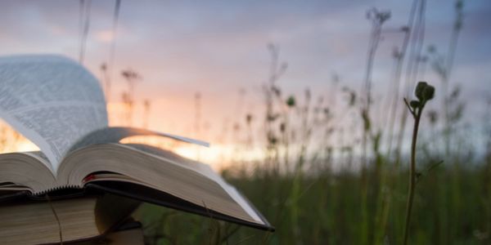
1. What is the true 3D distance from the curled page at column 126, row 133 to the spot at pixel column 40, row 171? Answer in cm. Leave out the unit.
8.1
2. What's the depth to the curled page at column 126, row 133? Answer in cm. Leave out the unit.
58.9
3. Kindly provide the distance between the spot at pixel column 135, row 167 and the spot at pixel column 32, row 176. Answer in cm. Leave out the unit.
8.3
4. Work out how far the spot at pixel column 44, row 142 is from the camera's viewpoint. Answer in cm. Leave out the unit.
56.5
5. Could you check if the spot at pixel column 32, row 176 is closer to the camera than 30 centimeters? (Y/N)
N
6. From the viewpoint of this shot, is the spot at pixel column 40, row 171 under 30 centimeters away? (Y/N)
N
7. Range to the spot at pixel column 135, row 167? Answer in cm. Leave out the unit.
53.5
